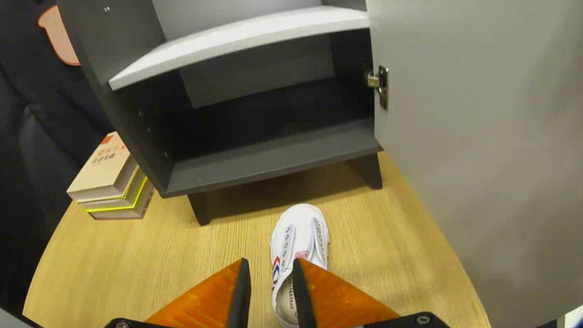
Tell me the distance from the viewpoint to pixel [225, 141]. 45.4 cm
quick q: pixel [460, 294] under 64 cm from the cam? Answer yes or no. yes
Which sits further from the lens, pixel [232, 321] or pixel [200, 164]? pixel [200, 164]
